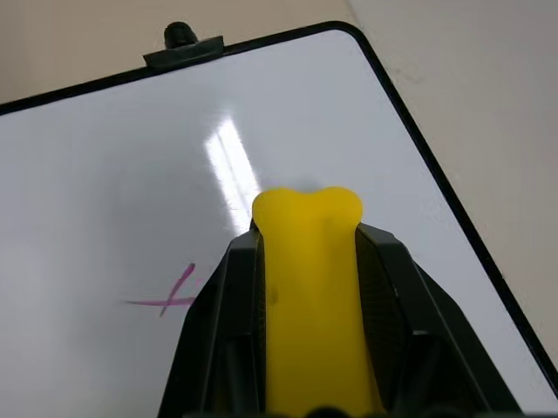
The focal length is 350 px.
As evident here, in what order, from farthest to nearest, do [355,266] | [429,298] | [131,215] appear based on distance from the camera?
[131,215], [355,266], [429,298]

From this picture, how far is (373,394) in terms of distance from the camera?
78 mm

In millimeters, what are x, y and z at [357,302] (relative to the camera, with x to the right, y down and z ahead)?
(21, 24, 87)

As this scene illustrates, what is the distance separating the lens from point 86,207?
0.385 ft

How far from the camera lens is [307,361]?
83 millimetres

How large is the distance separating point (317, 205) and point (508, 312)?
0.231ft

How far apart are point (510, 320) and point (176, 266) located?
109 millimetres

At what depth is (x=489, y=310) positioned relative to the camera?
0.108 m

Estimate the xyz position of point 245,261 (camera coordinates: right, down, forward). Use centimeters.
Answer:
(-0.6, 1.2, 7.6)

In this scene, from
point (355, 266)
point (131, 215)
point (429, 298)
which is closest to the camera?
point (429, 298)

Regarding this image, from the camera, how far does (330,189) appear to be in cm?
10.3

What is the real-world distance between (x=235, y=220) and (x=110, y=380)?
0.063 meters

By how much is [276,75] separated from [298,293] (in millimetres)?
86

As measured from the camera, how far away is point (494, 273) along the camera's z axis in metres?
0.111

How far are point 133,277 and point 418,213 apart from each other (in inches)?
3.85

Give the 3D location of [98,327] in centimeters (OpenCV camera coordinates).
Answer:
(-5.6, 3.8, 10.7)

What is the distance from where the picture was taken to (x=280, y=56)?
13.3 cm

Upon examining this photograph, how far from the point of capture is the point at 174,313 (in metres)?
0.111

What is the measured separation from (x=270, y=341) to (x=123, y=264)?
2.36 inches

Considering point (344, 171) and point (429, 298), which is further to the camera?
point (344, 171)

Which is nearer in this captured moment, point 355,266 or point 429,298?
point 429,298

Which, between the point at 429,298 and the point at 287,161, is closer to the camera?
the point at 429,298

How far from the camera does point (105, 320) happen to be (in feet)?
0.355
